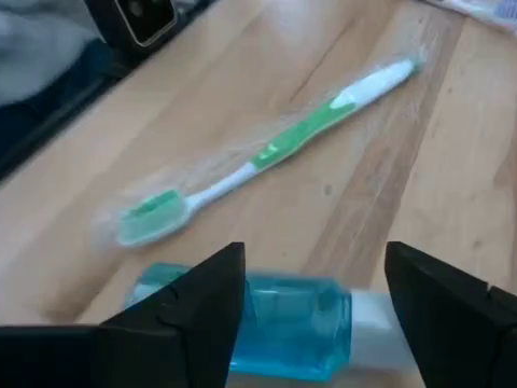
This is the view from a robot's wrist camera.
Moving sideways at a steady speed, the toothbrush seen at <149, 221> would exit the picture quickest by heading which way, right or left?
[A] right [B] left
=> B
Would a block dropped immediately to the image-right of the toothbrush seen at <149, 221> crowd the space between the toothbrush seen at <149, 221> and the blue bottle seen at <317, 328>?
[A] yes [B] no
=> A
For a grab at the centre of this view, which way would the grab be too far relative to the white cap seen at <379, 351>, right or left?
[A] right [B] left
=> B
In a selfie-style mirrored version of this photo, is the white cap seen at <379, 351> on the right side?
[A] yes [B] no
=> B
